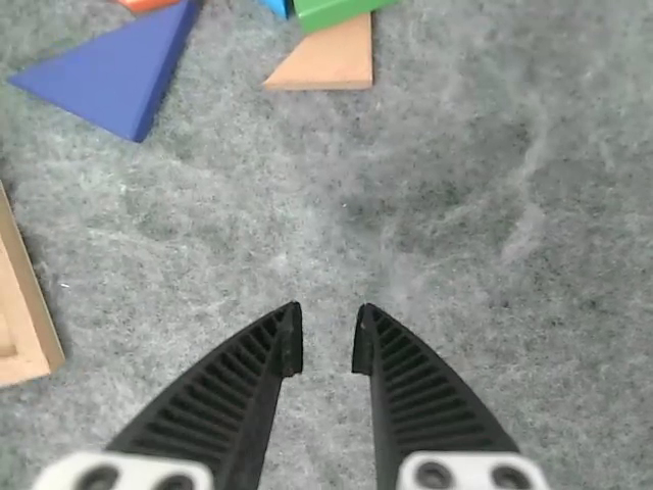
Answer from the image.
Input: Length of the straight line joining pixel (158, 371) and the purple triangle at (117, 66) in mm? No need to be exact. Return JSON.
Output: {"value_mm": 106}
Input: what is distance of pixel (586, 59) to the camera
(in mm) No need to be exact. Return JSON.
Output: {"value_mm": 148}
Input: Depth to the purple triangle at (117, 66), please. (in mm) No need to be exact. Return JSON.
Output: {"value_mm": 150}
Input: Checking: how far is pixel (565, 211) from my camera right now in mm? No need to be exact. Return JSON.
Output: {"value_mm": 153}
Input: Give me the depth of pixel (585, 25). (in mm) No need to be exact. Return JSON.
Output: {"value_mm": 147}
